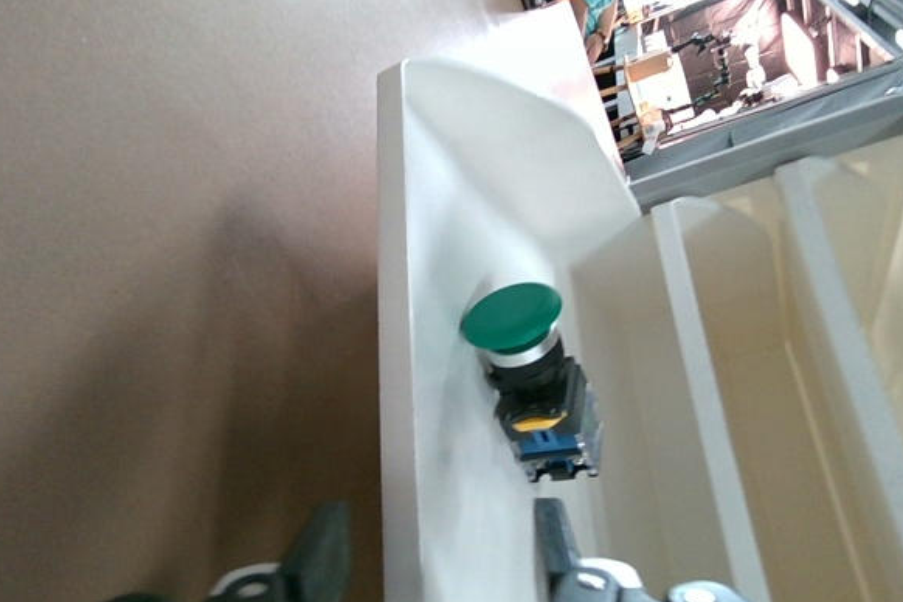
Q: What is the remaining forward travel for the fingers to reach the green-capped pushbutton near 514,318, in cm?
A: 6.8
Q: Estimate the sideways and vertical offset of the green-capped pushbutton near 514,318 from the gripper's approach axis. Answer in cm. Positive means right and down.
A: (2.3, -5.1)
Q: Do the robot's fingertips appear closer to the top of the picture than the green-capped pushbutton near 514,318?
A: no
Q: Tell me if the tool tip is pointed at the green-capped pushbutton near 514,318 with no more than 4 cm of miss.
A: no
